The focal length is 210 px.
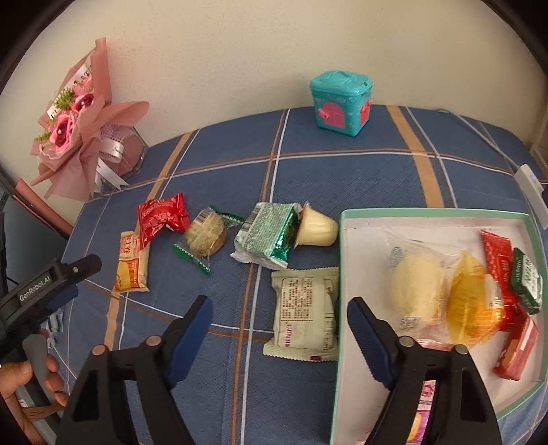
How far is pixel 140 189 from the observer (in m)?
0.35

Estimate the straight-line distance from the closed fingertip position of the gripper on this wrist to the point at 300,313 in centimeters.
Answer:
5.2

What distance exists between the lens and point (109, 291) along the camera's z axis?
0.26 metres

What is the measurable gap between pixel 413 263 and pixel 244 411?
7.99 inches

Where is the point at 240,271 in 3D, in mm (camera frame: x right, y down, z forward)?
(-40, 33, 221)

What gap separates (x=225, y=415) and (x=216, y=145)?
400mm

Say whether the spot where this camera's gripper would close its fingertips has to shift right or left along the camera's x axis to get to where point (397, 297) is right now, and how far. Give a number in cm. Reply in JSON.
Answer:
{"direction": "right", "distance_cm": 9.1}

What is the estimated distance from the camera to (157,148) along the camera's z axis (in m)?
0.42

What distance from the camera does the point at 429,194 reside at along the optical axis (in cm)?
20.2

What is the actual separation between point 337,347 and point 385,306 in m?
0.06

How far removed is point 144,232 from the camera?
0.785 feet

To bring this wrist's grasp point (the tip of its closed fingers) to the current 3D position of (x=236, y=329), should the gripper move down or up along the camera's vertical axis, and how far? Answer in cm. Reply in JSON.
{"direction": "down", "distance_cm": 5.2}

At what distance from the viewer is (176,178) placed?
0.33 metres

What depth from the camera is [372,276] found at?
18.3 cm

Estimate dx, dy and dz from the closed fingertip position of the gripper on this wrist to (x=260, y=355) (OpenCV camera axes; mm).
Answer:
(-18, 71, 48)

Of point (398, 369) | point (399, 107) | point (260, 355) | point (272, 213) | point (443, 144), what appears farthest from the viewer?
point (399, 107)

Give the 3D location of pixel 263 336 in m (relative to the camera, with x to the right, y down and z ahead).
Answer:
(-0.013, 0.090, 0.185)

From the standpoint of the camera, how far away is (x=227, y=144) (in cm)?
33.4

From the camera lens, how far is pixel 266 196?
254 millimetres

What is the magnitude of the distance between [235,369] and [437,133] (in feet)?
1.44

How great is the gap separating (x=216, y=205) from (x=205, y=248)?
0.241ft

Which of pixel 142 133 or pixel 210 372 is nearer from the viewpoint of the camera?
pixel 210 372

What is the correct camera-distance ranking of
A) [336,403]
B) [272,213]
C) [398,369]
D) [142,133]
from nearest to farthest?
[398,369] → [336,403] → [272,213] → [142,133]

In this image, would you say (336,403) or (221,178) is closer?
(336,403)

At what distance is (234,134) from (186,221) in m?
0.19

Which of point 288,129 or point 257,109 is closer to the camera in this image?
point 288,129

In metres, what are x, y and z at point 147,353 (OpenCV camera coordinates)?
(-0.050, 0.043, 0.060)
